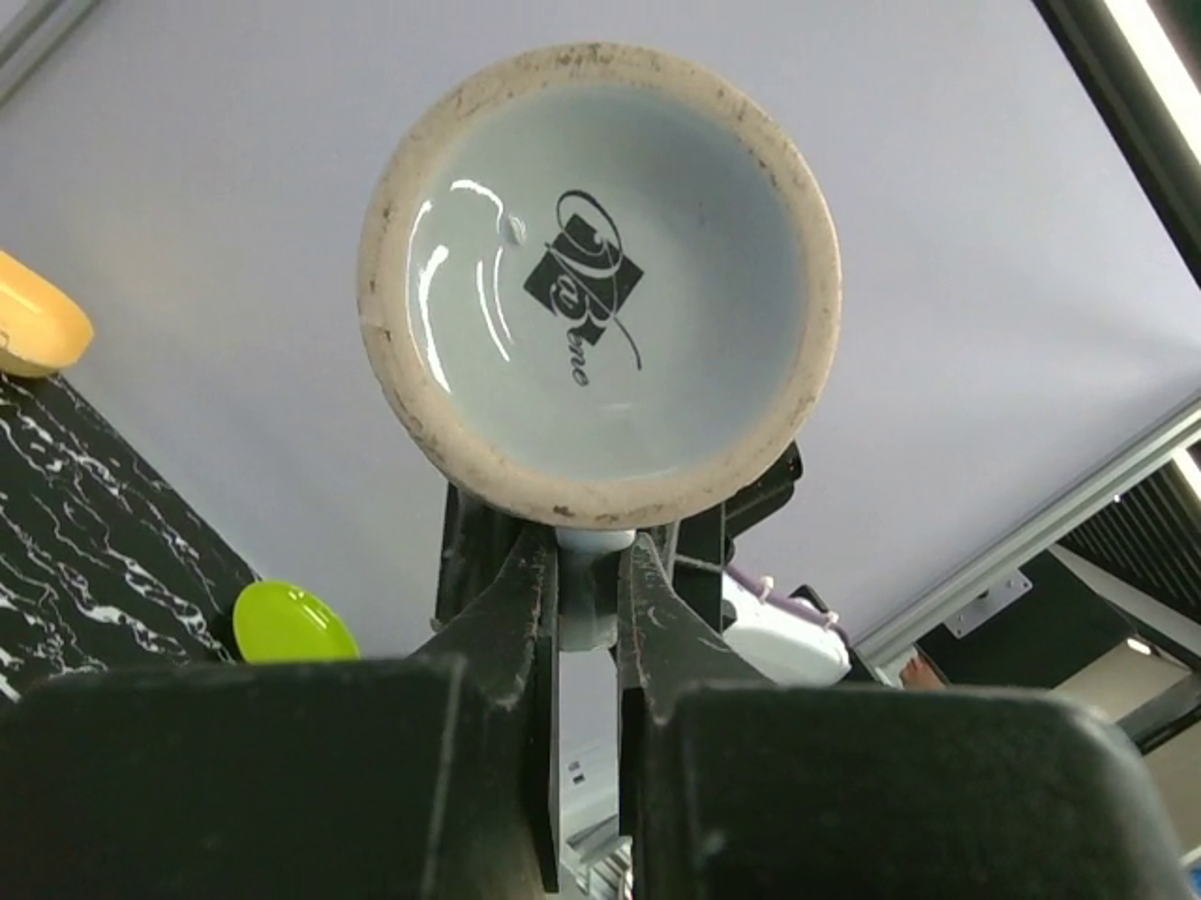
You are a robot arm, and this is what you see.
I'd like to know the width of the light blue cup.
approximately 6.5 centimeters
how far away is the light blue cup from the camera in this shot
approximately 10.3 centimeters
